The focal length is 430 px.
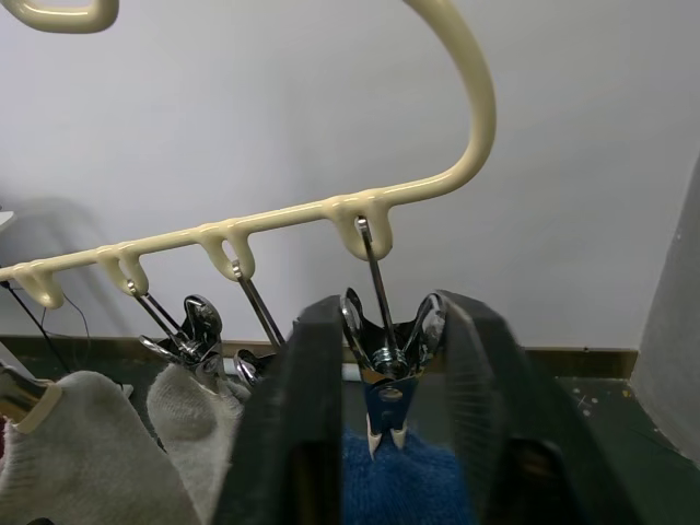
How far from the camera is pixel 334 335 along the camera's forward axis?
0.272ft

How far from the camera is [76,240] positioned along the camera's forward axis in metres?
1.029

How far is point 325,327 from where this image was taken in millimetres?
85

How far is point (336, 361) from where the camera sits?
0.254ft
